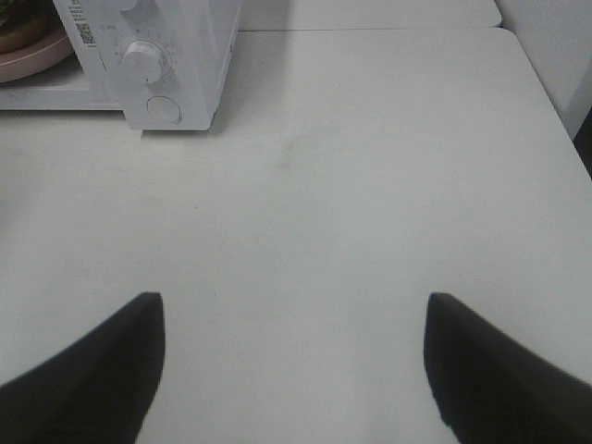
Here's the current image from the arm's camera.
Operator: Which of the surface at (279, 62) and the surface at (249, 163) is at the front, depth-wise?
Robot: The surface at (249, 163).
Operator: At what distance from the camera does the surface at (229, 133) appear (centimetres)?
Robot: Roughly 54.4 centimetres.
Operator: Would you say the surface at (184, 59) lies more than 30 centimetres from where the camera is? (yes/no)
Robot: Yes.
Operator: What's the depth to the surface at (426, 43) (centimetres)?
Robot: Roughly 65.7 centimetres.
Operator: Please determine how far apart the surface at (279, 62) and the surface at (426, 43) are. Use centimetres.
Robot: Roughly 21.1 centimetres.
Operator: Looking at this photo, is the surface at (204, 302) farther from the camera than the surface at (522, 162)? (yes/no)
Robot: No.
